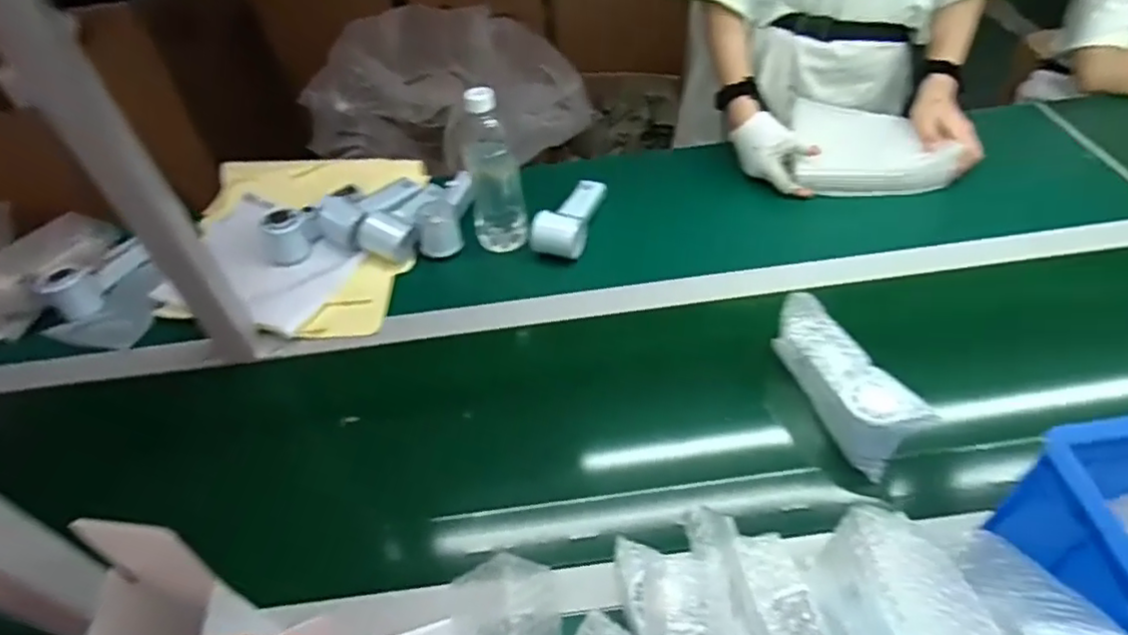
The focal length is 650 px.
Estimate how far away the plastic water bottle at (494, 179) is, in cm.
83.9
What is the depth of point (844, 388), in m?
0.640
